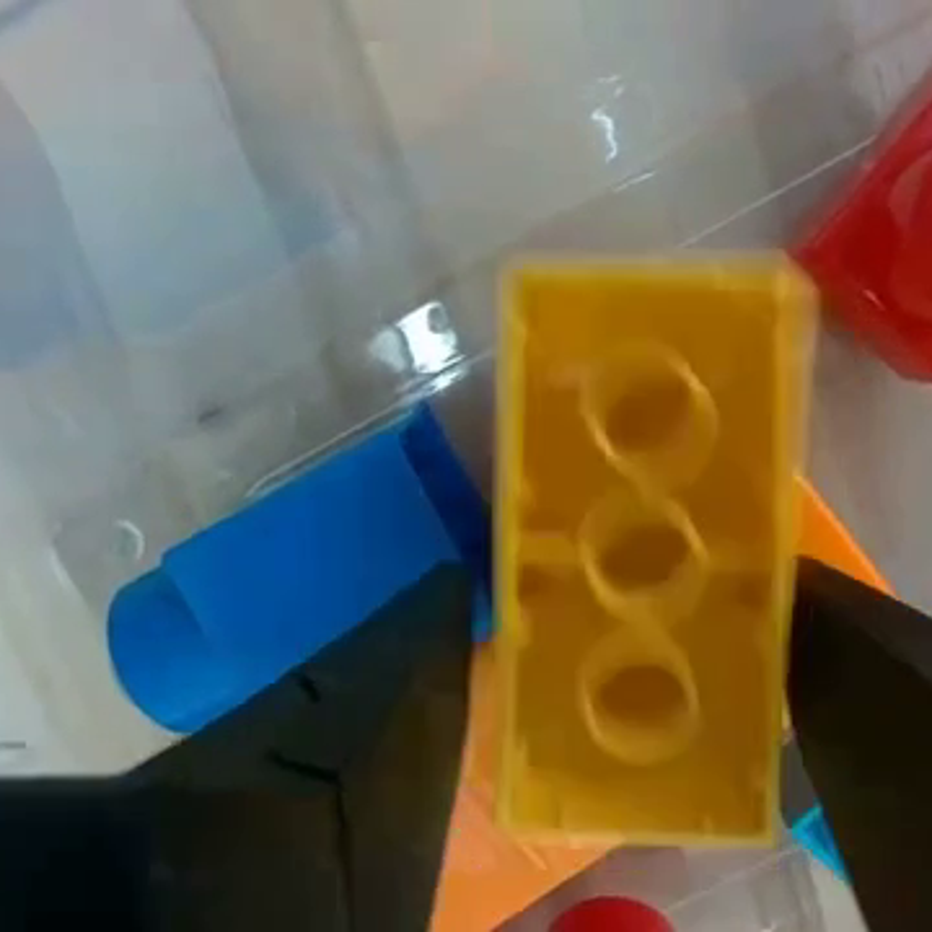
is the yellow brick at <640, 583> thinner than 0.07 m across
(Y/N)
Y.
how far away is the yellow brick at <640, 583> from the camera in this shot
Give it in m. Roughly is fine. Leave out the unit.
0.09
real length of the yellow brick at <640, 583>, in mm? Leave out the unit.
64
